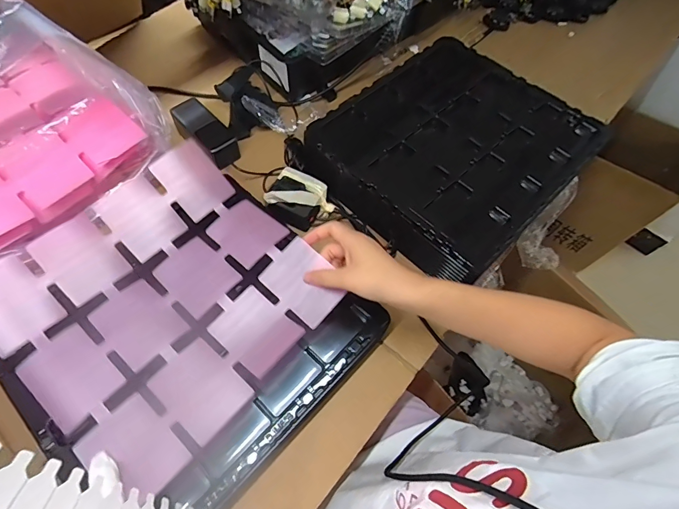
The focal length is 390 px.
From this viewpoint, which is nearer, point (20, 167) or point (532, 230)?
point (20, 167)

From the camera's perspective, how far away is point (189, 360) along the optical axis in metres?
0.415

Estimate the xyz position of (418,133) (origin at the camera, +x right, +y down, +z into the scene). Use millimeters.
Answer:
(123, -191, 618)

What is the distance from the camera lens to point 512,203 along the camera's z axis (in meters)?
0.568

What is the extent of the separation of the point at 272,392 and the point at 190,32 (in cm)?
74.4

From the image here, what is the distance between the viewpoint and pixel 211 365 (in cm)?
41.7

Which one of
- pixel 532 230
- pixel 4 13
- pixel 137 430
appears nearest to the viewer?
pixel 137 430

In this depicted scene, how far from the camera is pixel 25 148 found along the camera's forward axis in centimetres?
45.0

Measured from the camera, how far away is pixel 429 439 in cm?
56.2

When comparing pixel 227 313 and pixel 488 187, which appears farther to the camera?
pixel 488 187

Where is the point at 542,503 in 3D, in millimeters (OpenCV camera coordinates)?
(125, 155, 247)

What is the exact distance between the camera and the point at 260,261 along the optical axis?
462mm

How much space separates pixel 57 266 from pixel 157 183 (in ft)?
0.487

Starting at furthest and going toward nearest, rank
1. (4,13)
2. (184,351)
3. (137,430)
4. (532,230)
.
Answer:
(532,230)
(4,13)
(184,351)
(137,430)

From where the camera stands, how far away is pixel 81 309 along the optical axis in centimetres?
41.7

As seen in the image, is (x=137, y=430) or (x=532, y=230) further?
(x=532, y=230)

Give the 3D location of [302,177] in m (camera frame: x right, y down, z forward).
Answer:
(-0.059, -0.120, 0.599)

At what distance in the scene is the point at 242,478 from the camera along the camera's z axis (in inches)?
15.18

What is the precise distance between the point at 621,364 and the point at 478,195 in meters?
0.296

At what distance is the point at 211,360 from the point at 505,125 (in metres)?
0.563

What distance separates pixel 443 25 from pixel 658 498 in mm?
947

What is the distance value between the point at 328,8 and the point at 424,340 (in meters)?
0.512

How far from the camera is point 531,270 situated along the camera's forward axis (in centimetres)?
90.0
